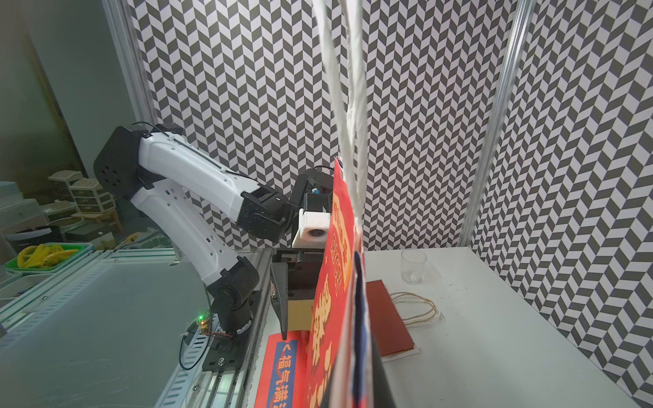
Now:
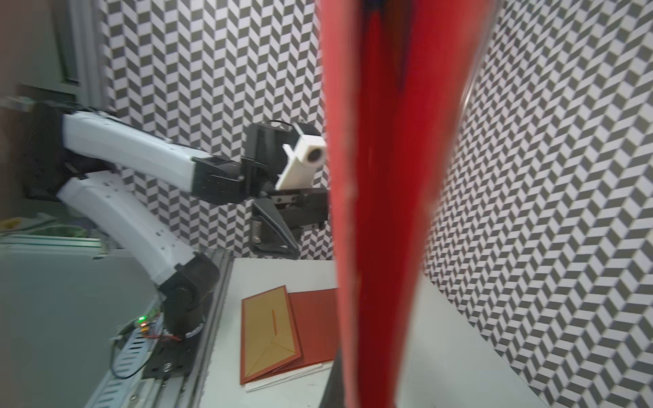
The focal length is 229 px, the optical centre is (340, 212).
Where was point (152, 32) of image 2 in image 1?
[177, 37]
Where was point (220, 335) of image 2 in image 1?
[267, 330]
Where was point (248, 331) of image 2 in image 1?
hidden
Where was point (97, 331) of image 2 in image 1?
[168, 324]
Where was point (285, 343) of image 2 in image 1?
hidden
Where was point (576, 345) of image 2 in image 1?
out of view
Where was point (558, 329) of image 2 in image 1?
out of view
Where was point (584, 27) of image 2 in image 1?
out of view
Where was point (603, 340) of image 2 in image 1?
out of view
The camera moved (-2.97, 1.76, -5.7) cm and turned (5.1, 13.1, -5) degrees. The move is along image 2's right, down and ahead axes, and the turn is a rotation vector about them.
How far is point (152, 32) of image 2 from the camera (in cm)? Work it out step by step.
Match in image 1: (177, 37)
Lens distortion: small, but non-square pixels can throw off triangulation
Depth ≈ 52.6 cm
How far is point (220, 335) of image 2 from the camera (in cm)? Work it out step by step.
Match in image 1: (267, 330)
Lens distortion: small, but non-square pixels can throw off triangulation
Depth ≈ 46.9 cm
